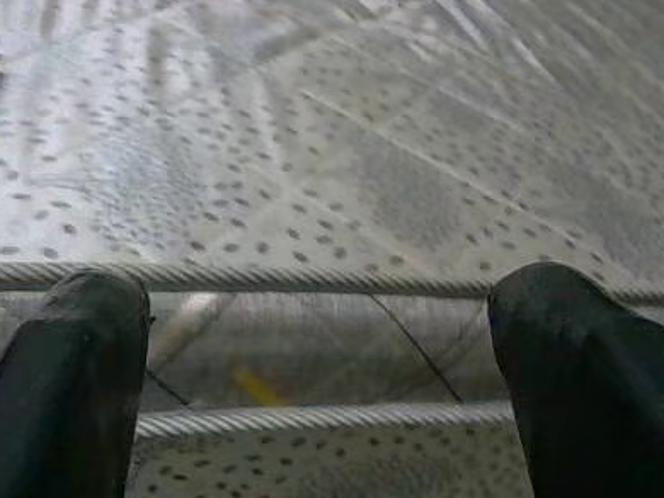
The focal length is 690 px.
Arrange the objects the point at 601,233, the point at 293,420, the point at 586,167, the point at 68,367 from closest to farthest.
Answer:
the point at 68,367 → the point at 293,420 → the point at 601,233 → the point at 586,167

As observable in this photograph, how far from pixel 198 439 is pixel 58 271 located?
103 mm

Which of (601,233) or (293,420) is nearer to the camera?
(293,420)

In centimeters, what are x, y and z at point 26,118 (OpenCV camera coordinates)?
(-16.8, -7.2, 36.8)

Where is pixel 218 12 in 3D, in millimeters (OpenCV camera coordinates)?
(-87, -181, 523)

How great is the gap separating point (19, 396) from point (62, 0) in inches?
18.91

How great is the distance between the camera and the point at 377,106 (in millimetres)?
478

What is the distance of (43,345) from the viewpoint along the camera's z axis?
2.75 inches

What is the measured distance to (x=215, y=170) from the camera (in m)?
0.376

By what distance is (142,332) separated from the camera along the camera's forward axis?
0.317ft

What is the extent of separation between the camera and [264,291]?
1.058 feet

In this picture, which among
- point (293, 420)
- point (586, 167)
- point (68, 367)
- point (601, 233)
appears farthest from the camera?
point (586, 167)

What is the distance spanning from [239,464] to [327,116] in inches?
8.87

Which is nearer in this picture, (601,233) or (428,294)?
(428,294)

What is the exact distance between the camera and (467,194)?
42.8 centimetres

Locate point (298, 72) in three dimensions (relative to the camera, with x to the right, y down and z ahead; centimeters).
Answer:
(-2.4, -12.4, 48.6)

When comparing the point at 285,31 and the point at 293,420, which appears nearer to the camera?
the point at 293,420

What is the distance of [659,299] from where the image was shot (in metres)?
0.404

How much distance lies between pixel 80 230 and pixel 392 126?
228mm

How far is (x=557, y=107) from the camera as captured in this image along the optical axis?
559 mm

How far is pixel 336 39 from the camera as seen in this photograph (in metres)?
0.541

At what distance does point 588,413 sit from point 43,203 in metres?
0.299

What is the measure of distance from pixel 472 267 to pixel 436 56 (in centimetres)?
25.4
